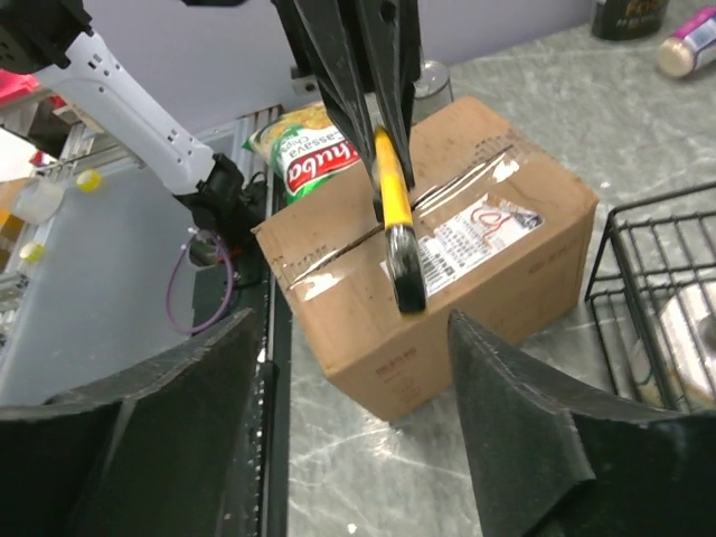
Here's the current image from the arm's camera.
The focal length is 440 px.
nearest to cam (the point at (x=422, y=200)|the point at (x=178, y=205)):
point at (x=422, y=200)
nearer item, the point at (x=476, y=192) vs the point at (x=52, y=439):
point at (x=52, y=439)
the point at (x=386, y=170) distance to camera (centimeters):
18.8
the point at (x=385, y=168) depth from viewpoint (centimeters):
19.0
